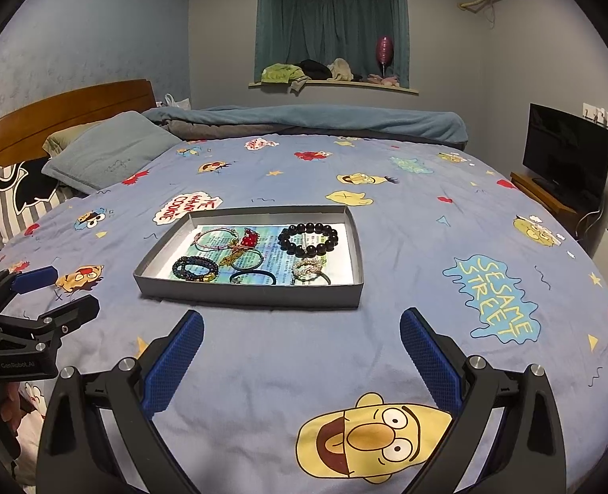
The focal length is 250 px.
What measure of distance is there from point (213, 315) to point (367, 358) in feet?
0.565

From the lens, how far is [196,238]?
1.321 feet

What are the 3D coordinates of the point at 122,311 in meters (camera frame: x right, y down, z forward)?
(-0.245, 0.088, 0.257)

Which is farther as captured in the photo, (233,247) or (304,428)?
(233,247)

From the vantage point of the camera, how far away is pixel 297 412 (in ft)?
0.562

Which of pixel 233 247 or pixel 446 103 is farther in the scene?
pixel 446 103

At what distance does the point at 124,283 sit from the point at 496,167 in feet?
7.892

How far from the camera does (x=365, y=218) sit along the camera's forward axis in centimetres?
42.6

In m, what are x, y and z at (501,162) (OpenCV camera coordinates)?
(1.630, -0.684, 1.434)

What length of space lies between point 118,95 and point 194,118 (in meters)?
0.681

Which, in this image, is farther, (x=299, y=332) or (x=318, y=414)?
(x=299, y=332)

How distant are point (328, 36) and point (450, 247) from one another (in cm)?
289.6

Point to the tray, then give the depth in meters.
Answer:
(246,292), 0.259 meters

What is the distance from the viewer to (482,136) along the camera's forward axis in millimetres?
1755

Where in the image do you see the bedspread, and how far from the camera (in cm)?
(262, 361), 20.9 cm

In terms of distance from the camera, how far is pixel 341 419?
16.3 cm

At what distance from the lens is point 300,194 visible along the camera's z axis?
53.3 centimetres

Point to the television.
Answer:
[565, 151]

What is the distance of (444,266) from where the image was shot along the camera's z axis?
0.307m

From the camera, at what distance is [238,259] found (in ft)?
1.149
